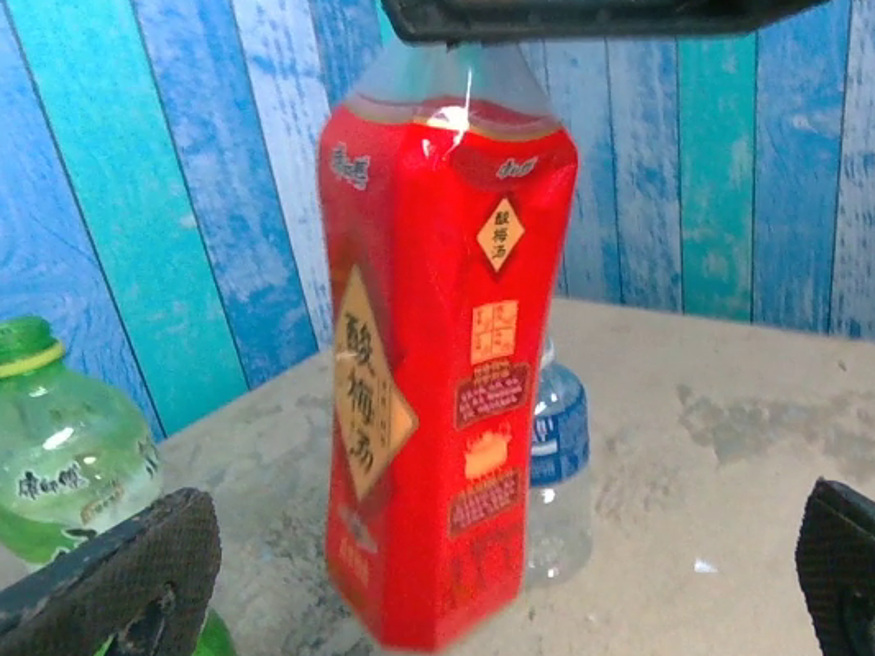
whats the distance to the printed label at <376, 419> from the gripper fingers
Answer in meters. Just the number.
0.095

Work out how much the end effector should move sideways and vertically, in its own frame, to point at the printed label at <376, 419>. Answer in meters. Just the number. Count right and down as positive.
-0.037, 0.041

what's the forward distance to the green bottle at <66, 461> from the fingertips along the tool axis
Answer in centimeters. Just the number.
12.5

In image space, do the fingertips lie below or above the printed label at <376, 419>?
below

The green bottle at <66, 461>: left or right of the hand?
left

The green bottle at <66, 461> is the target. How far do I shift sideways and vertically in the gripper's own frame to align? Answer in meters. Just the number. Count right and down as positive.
-0.175, 0.101

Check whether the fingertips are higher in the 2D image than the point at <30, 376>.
no

